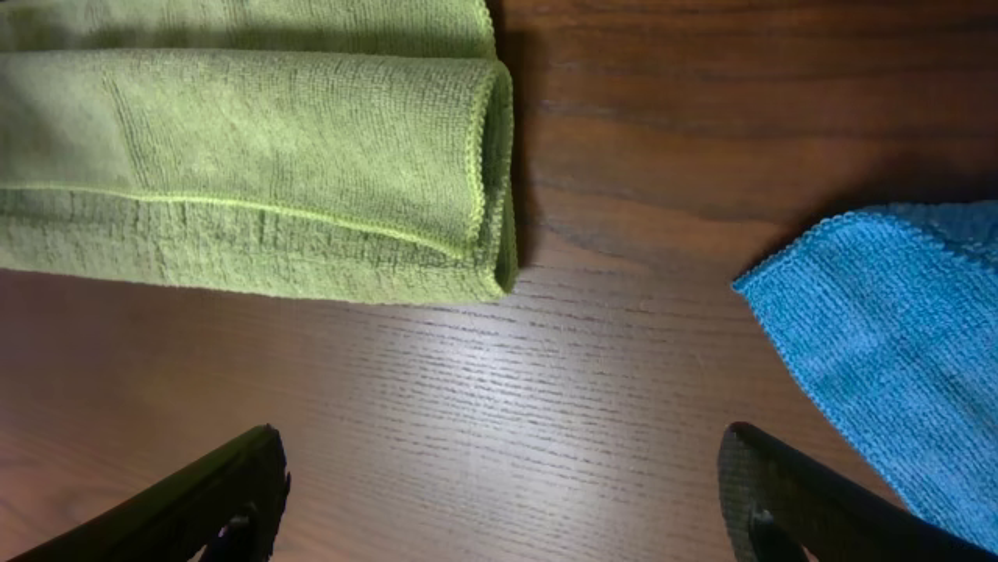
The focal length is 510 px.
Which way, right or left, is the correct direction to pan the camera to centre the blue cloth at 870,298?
right
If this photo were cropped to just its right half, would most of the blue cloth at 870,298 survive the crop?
yes
